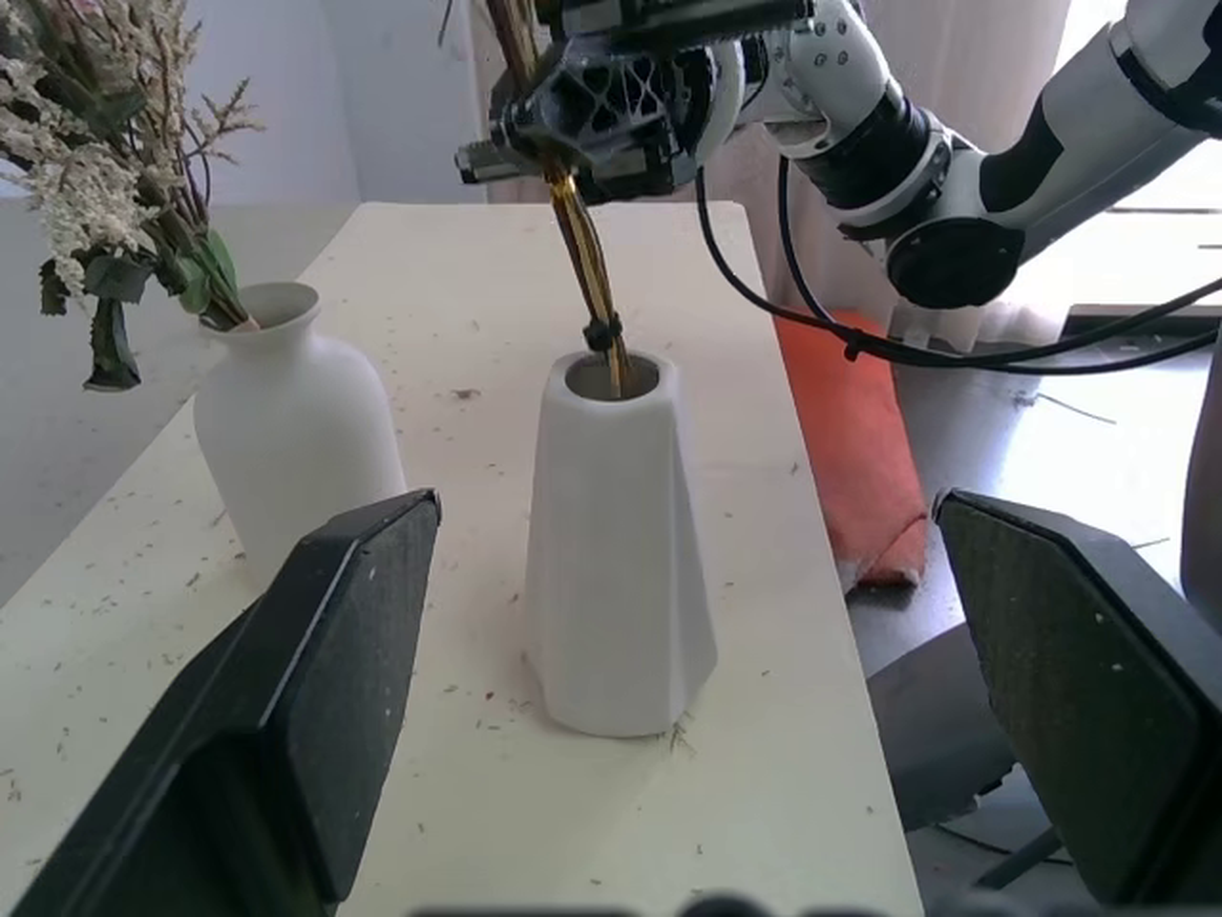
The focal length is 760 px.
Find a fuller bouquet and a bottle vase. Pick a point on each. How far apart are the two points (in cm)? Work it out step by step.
Fuller bouquet: pixel (105, 165), depth ≈ 20.9 cm
Bottle vase: pixel (294, 430), depth ≈ 28.1 cm
Gap in the image plane ≈ 7.6 cm
Depth gap = 28.1 - 20.9 = 7.2 cm
Straight-line distance = √(gap in the image plane² + depth gap²) = √(7.6² + 7.2²) = 10.5 cm
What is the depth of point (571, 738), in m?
0.287
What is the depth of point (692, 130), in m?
0.227
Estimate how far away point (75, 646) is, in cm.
32.4
